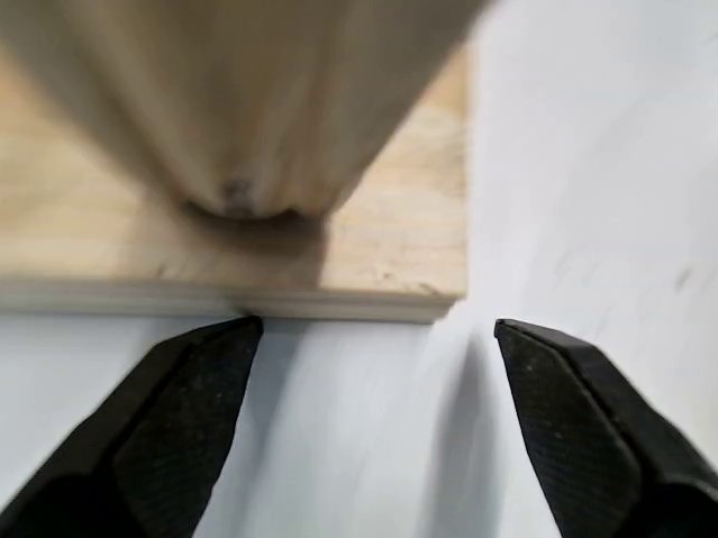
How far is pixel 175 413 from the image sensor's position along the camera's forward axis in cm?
6.0

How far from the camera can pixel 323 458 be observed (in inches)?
3.56

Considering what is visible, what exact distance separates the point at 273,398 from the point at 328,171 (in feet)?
0.222

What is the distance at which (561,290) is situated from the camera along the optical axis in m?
0.112

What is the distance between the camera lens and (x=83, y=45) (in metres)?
0.044

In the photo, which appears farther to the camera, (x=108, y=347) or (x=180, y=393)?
(x=108, y=347)

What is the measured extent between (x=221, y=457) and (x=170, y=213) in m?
0.055

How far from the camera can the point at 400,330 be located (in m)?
0.104

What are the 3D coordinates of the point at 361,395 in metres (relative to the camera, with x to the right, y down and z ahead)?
(0.001, 0.037, 0.097)

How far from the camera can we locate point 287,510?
0.086m

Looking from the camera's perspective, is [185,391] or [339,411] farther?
[339,411]

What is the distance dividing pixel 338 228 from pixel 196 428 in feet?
0.167

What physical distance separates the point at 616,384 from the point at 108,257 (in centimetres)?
10.7

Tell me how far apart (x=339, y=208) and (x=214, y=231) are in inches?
1.17

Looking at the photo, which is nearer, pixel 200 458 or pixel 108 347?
pixel 200 458

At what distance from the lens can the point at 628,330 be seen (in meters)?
0.110

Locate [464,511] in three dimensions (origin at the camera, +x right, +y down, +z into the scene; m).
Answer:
(0.029, 0.068, 0.089)

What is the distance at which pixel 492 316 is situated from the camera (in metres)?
0.108

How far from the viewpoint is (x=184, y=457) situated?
62 millimetres

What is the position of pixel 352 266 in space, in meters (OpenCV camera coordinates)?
(-0.001, 0.000, 0.079)

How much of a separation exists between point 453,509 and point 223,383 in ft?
0.235
